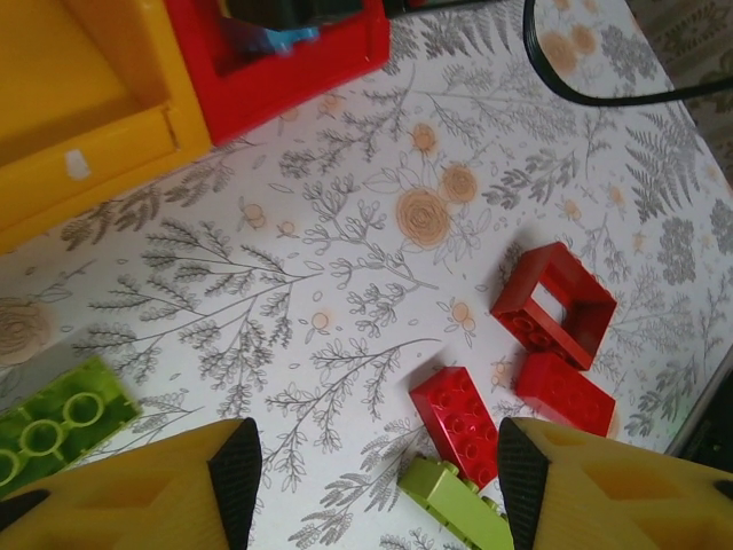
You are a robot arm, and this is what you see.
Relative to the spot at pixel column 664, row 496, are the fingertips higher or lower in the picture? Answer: In the picture, the fingertips appear higher than the spot at pixel column 664, row 496.
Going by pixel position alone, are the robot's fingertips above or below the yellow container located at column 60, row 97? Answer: In the photo, the robot's fingertips are below the yellow container located at column 60, row 97.
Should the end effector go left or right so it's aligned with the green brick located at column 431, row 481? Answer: Hmm, right.
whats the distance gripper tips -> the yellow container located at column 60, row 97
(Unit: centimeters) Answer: Around 22.6 cm, I'd say.
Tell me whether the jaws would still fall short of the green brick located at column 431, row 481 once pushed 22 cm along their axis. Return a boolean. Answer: False
